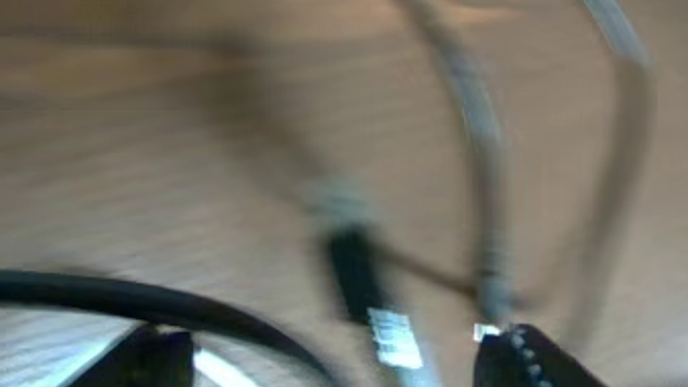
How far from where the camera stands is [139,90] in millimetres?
195

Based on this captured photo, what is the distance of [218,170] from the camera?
0.672 ft

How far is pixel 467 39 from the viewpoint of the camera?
0.787 feet

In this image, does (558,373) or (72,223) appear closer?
(558,373)

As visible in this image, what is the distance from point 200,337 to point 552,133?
150mm

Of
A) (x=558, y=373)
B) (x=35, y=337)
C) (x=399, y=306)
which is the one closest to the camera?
(x=558, y=373)

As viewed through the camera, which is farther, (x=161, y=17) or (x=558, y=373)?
(x=161, y=17)

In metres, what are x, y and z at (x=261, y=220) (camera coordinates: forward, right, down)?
(0.211, -0.026, 0.008)

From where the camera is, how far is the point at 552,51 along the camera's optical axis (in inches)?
10.06

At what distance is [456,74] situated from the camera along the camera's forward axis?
0.238 metres

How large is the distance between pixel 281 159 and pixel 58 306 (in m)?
0.078

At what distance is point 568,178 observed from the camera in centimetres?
25.9

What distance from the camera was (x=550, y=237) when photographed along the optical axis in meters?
0.256

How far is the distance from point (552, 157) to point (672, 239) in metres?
0.071

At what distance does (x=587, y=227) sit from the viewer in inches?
10.36

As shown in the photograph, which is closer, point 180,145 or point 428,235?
point 180,145

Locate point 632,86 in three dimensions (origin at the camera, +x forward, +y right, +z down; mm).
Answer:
(272, 120, -45)

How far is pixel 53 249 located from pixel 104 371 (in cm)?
12.2

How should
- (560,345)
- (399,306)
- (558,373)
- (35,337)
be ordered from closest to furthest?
(558,373) < (35,337) < (399,306) < (560,345)

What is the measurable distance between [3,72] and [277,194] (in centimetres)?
8.8

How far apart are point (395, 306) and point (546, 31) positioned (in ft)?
0.396

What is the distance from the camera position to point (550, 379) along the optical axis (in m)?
0.078

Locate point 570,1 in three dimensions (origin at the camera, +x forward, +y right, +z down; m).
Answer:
(0.259, 0.091, -0.077)
